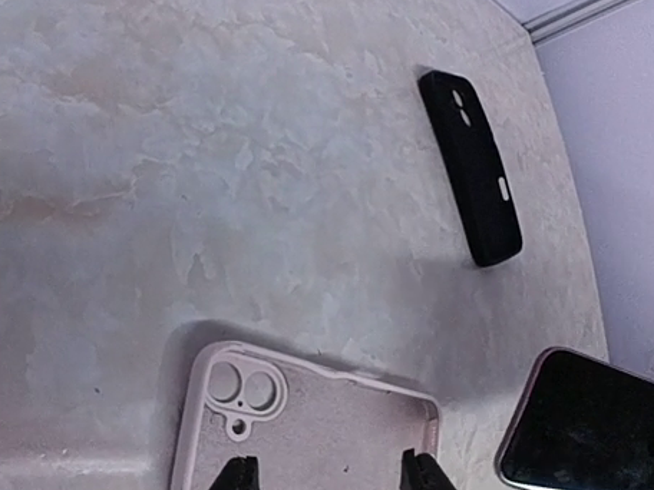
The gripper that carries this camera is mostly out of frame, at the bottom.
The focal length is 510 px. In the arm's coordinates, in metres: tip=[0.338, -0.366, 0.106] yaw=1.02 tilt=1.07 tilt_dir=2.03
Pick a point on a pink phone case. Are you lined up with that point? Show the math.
Pink phone case: pixel (327, 431)
Where the gripper would land, going straight down: (138, 446)
Offset right in the image: about 0.092 m
Offset up in the image: about 0.006 m
Image right, in the arm's axes = (cos(yaw), sin(yaw)) = (cos(1.02), sin(1.02)) = (0.523, 0.852)
Image up, in the arm's axes = (-sin(yaw), cos(yaw)) = (-0.852, 0.523)
Move = offset right * image right + offset up * image up = 0.092 * (0.523, 0.852) + 0.006 * (-0.852, 0.523) = (0.043, 0.082) m
Target = tip + move = (0.338, -0.366) + (0.043, 0.082) = (0.381, -0.284) m
Distance to move = sqrt(0.043^2 + 0.082^2) = 0.093 m
Lined up (within 0.02 m)? 0.093 >= 0.02, so no
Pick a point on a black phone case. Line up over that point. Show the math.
Black phone case: pixel (481, 185)
Where the gripper would land, going straight down: (138, 446)
Offset right in the image: about 0.253 m
Offset up in the image: about 0.181 m
Image right, in the arm's axes = (cos(yaw), sin(yaw)) = (cos(1.02), sin(1.02)) = (0.523, 0.852)
Image up, in the arm's axes = (-sin(yaw), cos(yaw)) = (-0.852, 0.523)
Move = offset right * image right + offset up * image up = 0.253 * (0.523, 0.852) + 0.181 * (-0.852, 0.523) = (-0.022, 0.310) m
Target = tip + move = (0.338, -0.366) + (-0.022, 0.310) = (0.316, -0.056) m
Distance to move = sqrt((-0.022)^2 + 0.310^2) = 0.311 m
Already lined up (within 0.02 m)? 0.311 >= 0.02, so no
